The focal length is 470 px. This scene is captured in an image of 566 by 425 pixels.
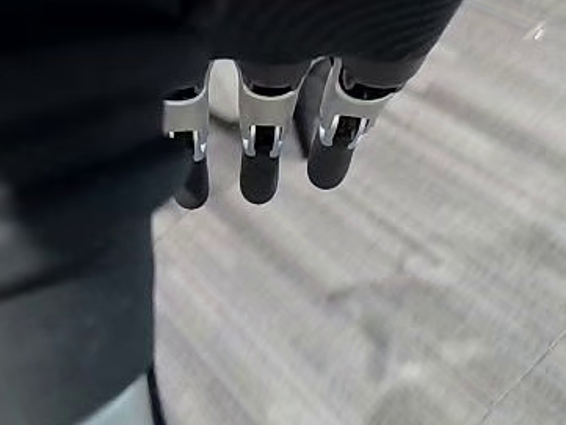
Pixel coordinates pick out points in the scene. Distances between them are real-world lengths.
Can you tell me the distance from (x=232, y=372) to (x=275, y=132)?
47.8 cm

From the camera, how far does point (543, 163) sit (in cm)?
59.9

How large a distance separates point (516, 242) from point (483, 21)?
1.082 feet

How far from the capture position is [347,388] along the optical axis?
0.540 m

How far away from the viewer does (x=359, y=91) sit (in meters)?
0.127

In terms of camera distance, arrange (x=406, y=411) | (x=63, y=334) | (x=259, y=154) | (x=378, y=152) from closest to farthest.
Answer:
(x=63, y=334)
(x=259, y=154)
(x=406, y=411)
(x=378, y=152)

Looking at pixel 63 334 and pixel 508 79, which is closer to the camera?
pixel 63 334

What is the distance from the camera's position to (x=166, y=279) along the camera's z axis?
2.131 ft

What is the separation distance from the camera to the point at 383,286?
1.897 feet

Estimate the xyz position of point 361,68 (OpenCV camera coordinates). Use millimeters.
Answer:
(17, -32, 109)

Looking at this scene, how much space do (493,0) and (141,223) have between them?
78.4 centimetres

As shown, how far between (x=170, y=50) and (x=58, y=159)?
0.017 metres

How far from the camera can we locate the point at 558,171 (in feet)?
1.938

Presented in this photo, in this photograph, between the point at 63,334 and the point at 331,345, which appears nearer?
the point at 63,334

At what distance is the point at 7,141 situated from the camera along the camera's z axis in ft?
0.148

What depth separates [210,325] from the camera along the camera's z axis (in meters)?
0.607

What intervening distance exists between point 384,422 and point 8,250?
1.759ft

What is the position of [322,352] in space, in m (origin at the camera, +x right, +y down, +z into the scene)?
(0.044, 0.164, 0.562)

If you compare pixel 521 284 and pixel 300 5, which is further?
pixel 521 284

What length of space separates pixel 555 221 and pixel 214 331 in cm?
41.7

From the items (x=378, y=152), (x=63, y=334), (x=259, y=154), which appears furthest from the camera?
(x=378, y=152)

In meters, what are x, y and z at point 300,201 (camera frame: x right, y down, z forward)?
(0.021, -0.014, 0.652)

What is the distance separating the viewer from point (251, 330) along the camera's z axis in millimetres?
593
